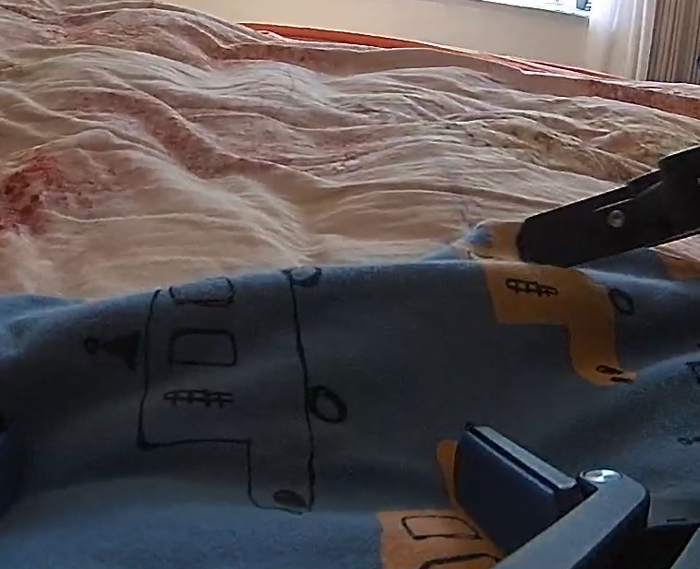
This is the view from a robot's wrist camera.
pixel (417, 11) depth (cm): 261.3
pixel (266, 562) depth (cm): 11.6
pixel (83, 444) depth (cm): 13.4
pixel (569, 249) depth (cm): 21.5
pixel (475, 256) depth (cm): 23.4
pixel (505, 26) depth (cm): 268.3
